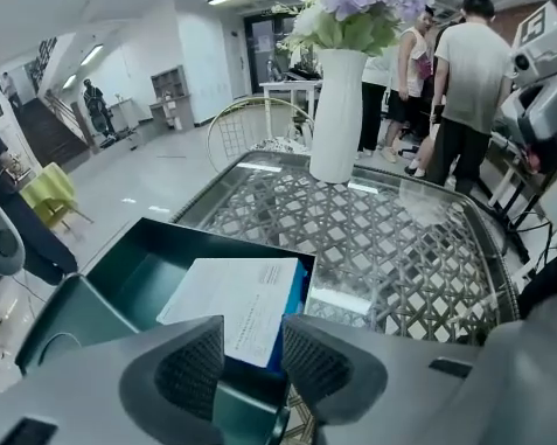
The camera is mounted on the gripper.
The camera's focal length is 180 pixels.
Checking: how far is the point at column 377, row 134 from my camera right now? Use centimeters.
171.9 cm

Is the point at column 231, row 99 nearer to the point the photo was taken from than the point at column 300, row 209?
no

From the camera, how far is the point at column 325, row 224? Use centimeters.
28.3 cm

